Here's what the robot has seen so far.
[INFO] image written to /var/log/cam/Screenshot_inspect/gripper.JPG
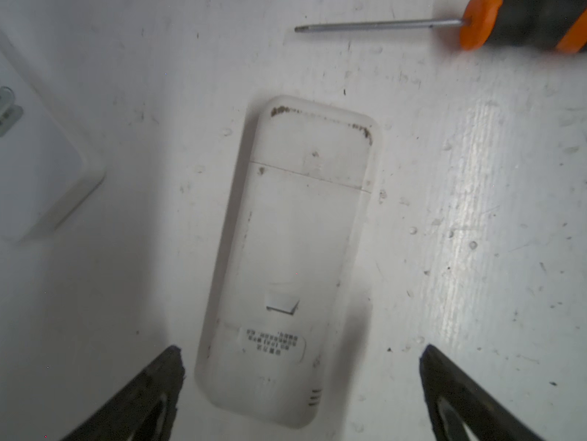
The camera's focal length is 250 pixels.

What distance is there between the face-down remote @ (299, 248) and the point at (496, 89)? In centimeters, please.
11.2 centimetres

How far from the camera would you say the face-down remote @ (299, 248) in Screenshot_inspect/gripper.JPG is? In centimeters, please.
10.7 centimetres

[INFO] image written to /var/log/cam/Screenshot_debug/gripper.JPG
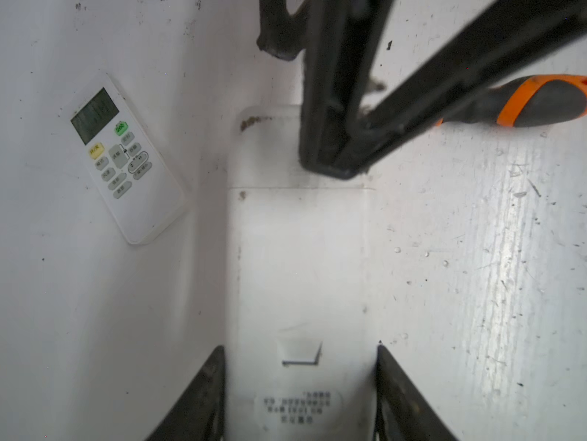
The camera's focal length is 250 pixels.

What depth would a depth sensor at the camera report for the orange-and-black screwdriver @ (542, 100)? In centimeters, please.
12.8 centimetres

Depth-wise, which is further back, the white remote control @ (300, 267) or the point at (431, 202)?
the point at (431, 202)

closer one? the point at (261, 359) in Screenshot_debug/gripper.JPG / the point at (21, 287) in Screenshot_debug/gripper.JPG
the point at (261, 359) in Screenshot_debug/gripper.JPG

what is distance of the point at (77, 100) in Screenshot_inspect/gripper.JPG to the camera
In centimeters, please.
12.3 centimetres

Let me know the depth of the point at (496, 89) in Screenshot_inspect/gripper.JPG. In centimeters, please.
10.9 centimetres

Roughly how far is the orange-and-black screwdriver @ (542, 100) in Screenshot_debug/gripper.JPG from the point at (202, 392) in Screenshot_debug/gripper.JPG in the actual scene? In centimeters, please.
20.0 centimetres

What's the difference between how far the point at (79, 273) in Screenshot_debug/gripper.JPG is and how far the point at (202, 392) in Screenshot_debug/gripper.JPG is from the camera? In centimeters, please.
13.7 centimetres

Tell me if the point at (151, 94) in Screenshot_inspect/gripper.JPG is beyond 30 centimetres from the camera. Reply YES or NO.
NO

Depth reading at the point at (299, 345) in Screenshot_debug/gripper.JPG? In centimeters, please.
8.3 centimetres

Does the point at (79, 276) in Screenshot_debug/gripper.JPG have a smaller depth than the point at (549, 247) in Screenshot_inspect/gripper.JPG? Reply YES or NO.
NO

